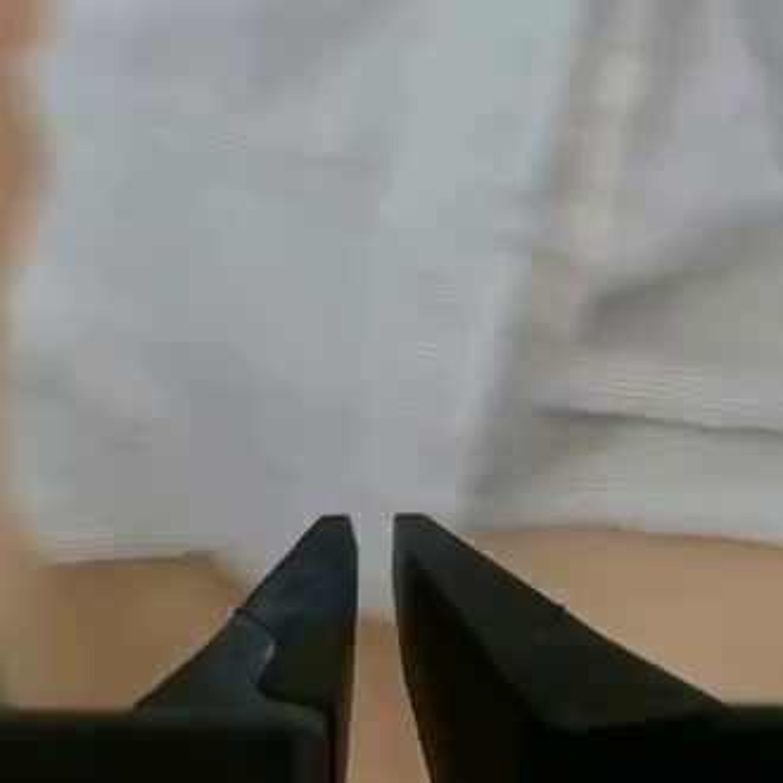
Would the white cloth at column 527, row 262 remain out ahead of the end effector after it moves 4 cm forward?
Yes
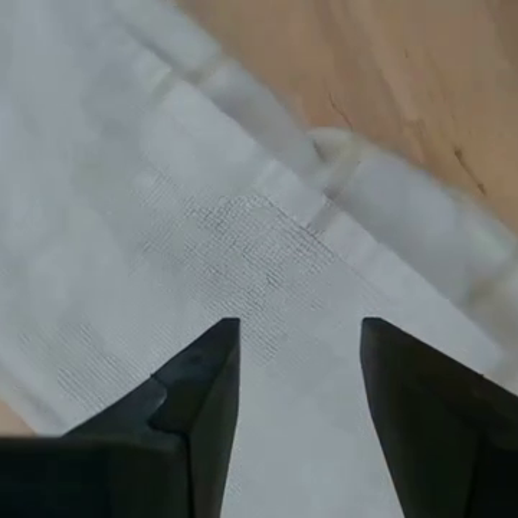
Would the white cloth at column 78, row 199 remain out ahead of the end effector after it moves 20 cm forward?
No
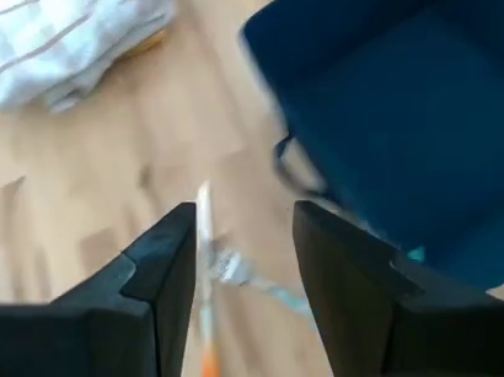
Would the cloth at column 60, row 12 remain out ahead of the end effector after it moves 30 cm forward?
Yes
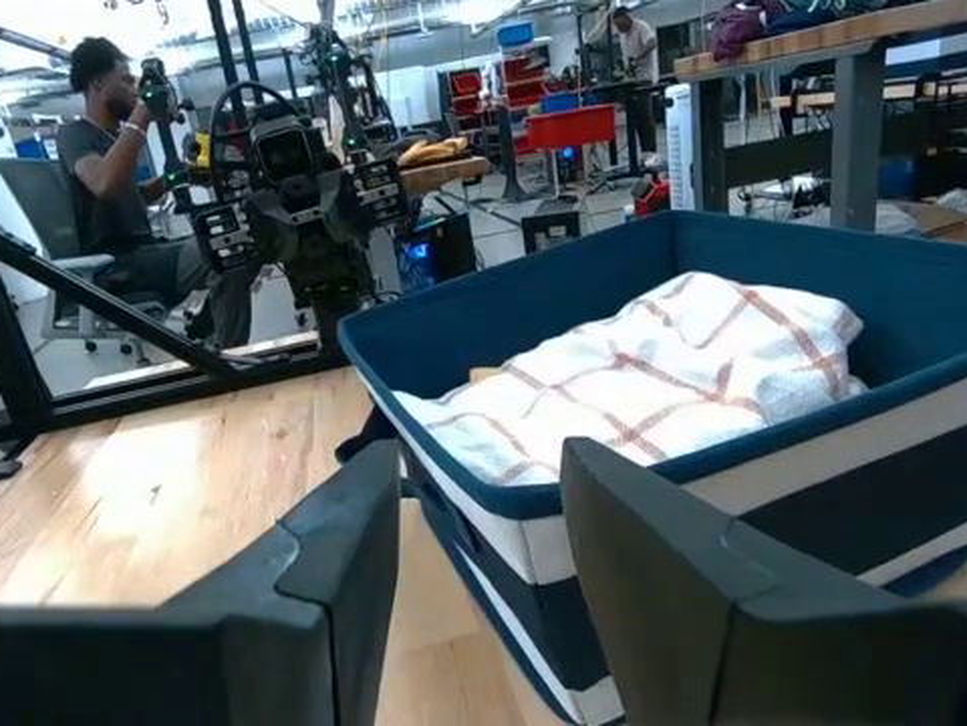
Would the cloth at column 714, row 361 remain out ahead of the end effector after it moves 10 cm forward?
Yes
